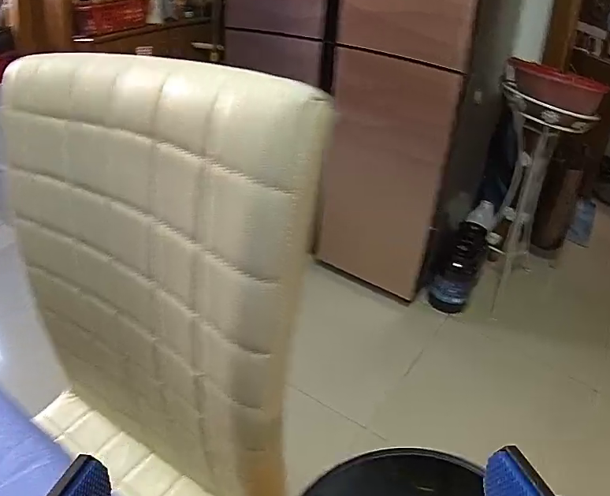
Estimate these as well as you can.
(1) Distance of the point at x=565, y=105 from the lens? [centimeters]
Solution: 126.5 cm
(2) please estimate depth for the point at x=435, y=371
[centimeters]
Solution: 138.3 cm
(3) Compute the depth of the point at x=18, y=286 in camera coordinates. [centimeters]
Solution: 161.6 cm
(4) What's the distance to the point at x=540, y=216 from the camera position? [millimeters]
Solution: 1904 mm
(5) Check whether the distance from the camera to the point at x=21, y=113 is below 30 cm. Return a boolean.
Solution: false
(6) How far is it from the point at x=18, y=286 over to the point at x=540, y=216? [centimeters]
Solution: 212.9 cm
